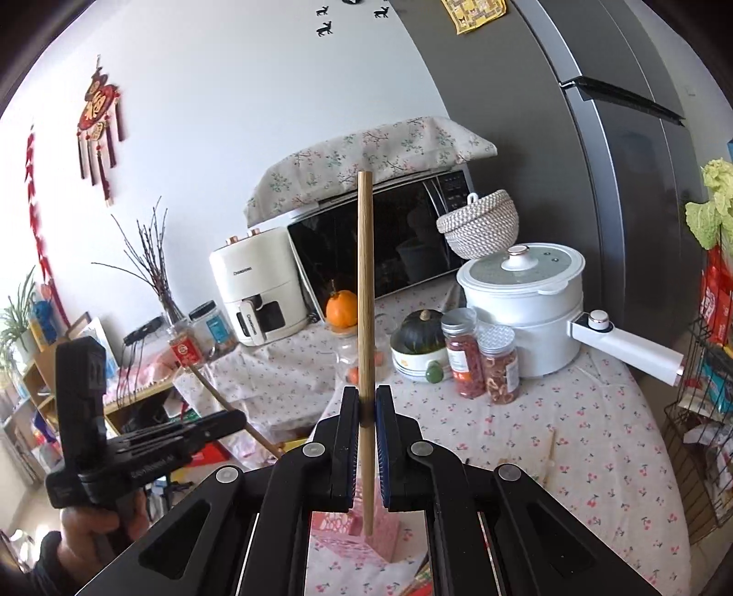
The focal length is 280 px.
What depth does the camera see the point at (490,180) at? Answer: roughly 747 mm
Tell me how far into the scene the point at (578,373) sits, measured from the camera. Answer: roughly 380 mm
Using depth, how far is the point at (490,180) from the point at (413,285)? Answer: roughly 455 mm
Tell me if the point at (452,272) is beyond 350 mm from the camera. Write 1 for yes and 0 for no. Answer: 1
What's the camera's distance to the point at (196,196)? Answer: roughly 772 mm
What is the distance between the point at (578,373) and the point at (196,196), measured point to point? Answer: roughly 1155 mm
